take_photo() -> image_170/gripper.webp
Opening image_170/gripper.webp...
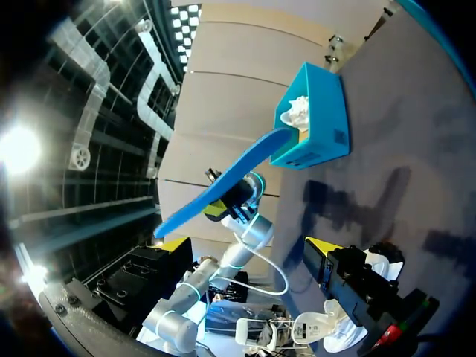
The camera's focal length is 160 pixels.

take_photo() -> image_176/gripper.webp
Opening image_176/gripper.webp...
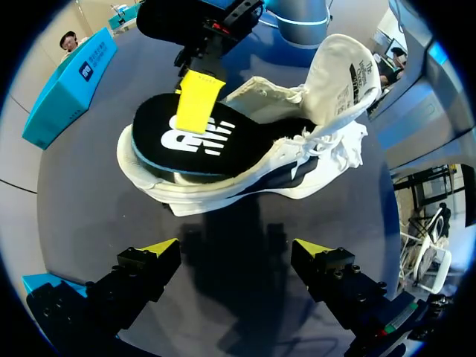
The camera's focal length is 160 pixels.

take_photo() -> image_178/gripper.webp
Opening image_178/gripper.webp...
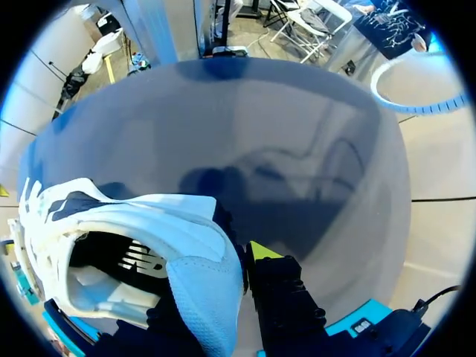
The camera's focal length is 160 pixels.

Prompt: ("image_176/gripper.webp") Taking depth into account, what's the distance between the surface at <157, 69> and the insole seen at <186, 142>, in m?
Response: Approx. 0.31 m.

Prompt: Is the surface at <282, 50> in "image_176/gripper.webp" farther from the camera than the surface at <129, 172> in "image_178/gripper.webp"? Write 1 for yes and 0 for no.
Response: 1

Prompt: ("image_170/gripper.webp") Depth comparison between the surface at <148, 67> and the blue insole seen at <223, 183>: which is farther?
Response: The surface at <148, 67>.

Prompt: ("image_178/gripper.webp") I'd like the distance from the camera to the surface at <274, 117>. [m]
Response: Approx. 0.24 m.

